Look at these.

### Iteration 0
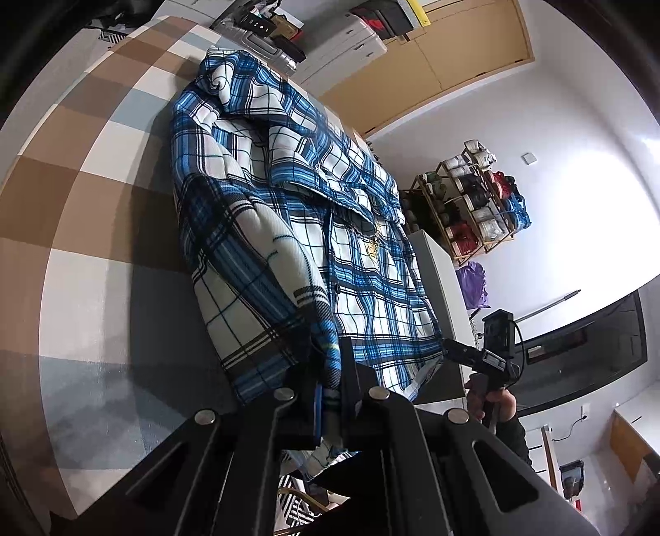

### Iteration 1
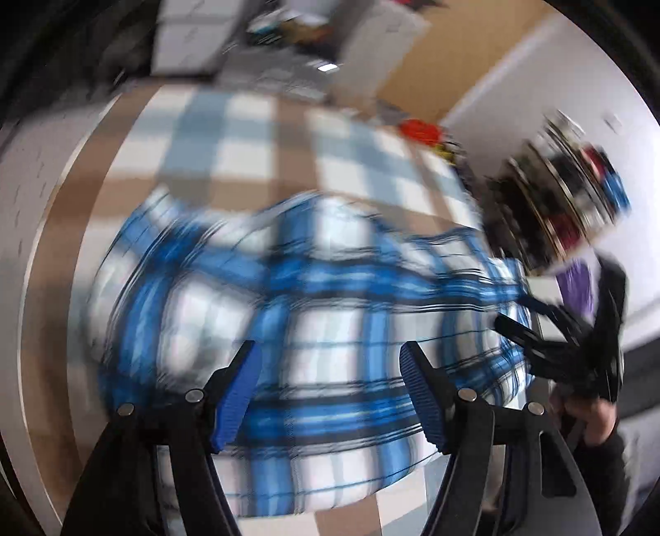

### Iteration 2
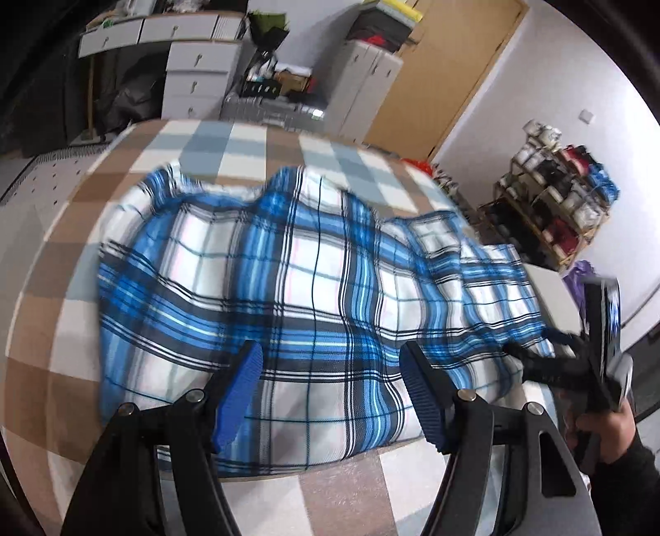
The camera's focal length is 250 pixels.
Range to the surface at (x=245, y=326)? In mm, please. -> 146 mm
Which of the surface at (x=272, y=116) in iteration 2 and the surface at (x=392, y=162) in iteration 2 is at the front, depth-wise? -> The surface at (x=392, y=162) in iteration 2
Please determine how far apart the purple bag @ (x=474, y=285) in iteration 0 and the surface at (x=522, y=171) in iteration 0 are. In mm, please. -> 921 mm
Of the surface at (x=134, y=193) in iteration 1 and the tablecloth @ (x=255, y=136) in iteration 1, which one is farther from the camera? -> The tablecloth @ (x=255, y=136) in iteration 1
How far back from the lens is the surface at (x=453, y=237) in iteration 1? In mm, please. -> 318 mm
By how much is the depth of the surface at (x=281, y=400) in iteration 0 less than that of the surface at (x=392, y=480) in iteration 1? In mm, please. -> 81 mm
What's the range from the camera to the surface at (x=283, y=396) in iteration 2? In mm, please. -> 132 mm
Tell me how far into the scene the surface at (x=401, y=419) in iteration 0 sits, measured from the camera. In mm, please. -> 66 mm
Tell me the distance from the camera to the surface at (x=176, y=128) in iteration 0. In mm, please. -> 146 mm
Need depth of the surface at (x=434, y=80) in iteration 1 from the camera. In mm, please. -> 1242 mm
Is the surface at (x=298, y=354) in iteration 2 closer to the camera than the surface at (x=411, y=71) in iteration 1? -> Yes
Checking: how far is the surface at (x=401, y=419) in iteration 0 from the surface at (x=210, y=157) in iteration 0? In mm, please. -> 186 mm
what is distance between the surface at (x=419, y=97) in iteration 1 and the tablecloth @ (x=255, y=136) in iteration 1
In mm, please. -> 1763 mm
